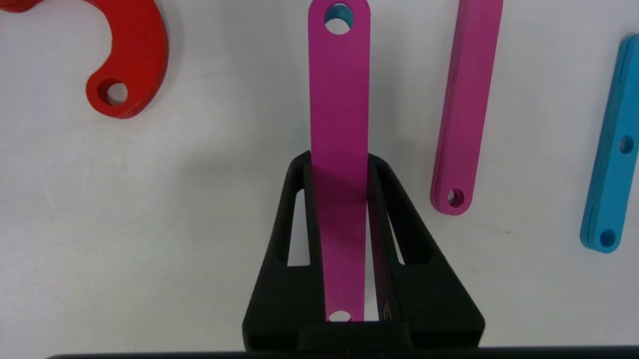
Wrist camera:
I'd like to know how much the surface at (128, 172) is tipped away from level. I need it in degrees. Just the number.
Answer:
0
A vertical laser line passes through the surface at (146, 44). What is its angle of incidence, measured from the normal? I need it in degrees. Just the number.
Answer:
2
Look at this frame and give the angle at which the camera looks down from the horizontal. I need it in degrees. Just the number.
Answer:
77
